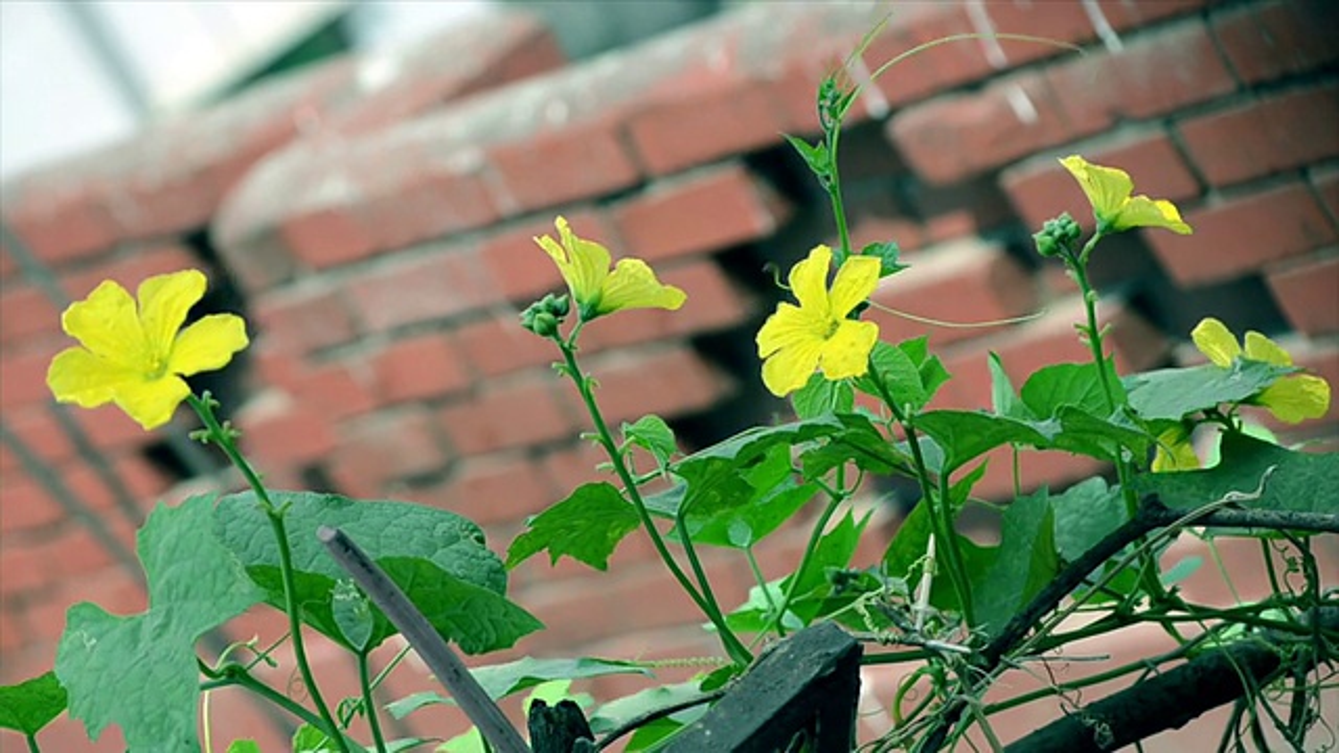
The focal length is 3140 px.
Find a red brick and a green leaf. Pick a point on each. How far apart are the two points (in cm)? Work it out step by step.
Red brick: pixel (1068, 195), depth ≈ 322.4 cm
Green leaf: pixel (379, 542), depth ≈ 133.3 cm
Offset across the image ≈ 59.1 cm
Depth offset = 322.4 - 133.3 = 189.1 cm
Straight-line distance = √(offset across the image² + depth offset²) = √(59.1² + 189.1²) = 198.1 cm
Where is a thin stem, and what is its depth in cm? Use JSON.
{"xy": [645, 513], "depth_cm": 135.9}
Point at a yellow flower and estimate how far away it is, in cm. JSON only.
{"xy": [141, 348], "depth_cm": 132.9}
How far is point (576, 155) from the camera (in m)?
3.504
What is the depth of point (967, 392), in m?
3.512
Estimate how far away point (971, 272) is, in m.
3.366
